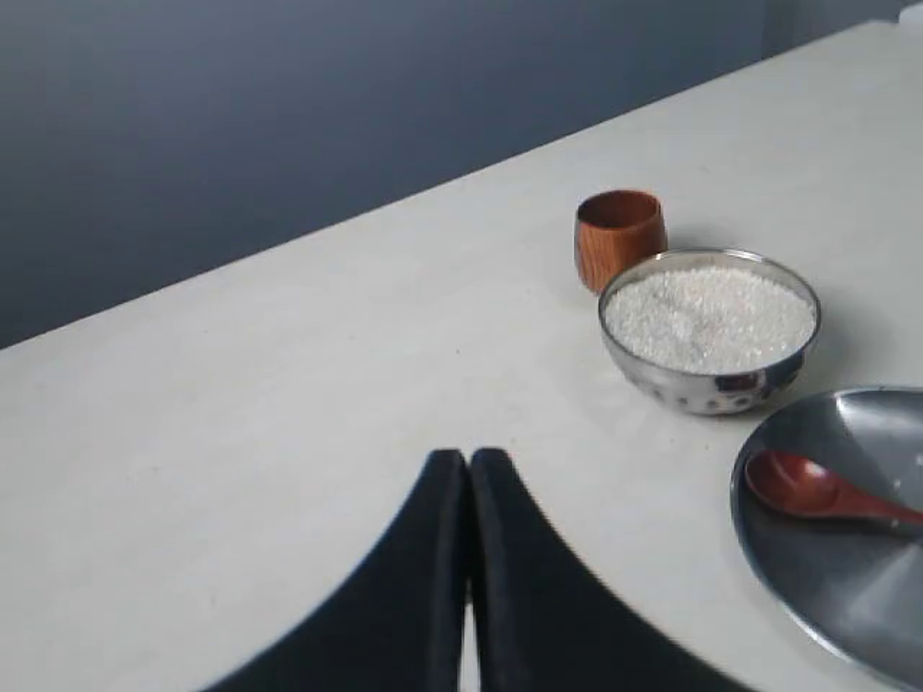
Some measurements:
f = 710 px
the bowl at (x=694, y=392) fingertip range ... 0.353 m
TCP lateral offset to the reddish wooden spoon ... right: 0.194 m
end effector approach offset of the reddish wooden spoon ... 0.253 m
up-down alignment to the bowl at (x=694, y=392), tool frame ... down: 0.129 m
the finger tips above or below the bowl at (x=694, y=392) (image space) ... below
